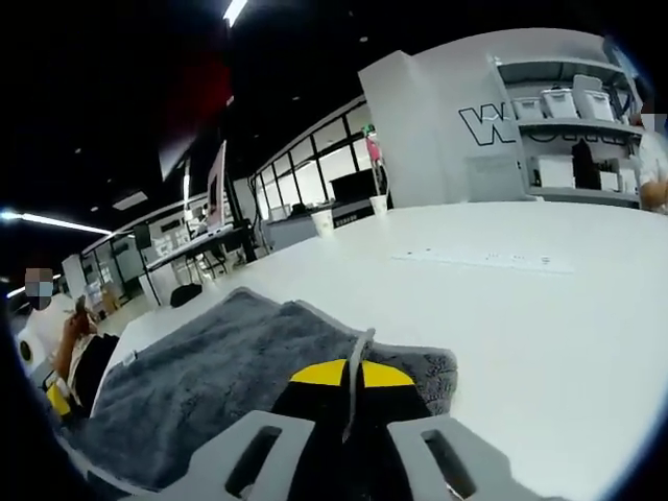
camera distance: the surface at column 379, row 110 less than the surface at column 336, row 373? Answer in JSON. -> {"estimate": false}
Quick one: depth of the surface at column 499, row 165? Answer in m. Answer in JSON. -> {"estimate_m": 1.28}
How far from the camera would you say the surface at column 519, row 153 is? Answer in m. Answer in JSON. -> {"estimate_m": 1.54}
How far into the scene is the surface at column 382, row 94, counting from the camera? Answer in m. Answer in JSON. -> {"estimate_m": 2.14}
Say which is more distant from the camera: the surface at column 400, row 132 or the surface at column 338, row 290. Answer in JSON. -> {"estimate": "surface at column 400, row 132"}
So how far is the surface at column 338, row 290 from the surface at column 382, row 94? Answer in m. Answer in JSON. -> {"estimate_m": 2.83}
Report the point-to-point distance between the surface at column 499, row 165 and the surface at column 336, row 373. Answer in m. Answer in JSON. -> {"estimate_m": 1.86}
